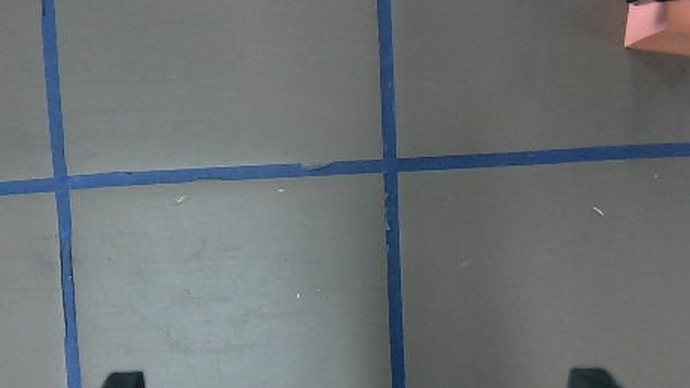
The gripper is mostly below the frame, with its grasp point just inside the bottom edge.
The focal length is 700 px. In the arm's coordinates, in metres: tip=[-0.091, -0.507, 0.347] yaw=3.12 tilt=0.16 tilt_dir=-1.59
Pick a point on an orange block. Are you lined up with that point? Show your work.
Orange block: at (689, 27)
Where the gripper would land: (334, 248)
Error right in the picture: about 0.219 m
Error up in the picture: about 0.140 m
Picture right, in the arm's axes = (cos(yaw), sin(yaw)) = (cos(3.12), sin(3.12)) = (-1.000, 0.022)
Picture up, in the arm's axes = (-sin(yaw), cos(yaw)) = (-0.022, -1.000)
Move = error right * picture right + error up * picture up = 0.219 * (-1.000, 0.022) + 0.140 * (-0.022, -1.000) = (-0.222, -0.135) m
New position = tip + move = (-0.091, -0.507) + (-0.222, -0.135) = (-0.313, -0.642) m
Length of the move = sqrt((-0.222)^2 + (-0.135)^2) = 0.260 m
Lined up (within 0.02 m)? 0.260 >= 0.02, so no
